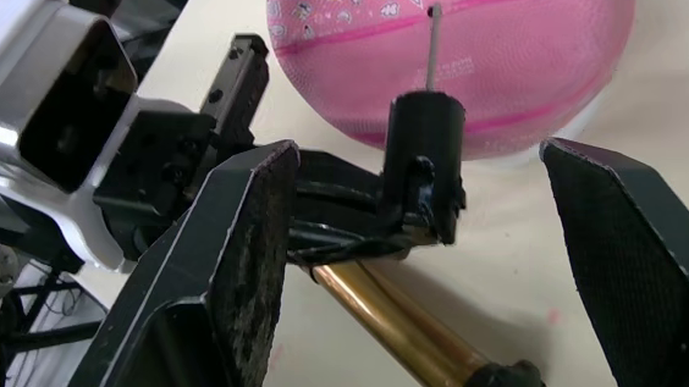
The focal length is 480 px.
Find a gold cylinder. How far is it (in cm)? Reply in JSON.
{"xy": [439, 359], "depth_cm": 21.7}
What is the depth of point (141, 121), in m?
0.163
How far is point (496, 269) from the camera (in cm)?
24.7
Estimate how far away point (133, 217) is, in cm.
15.2
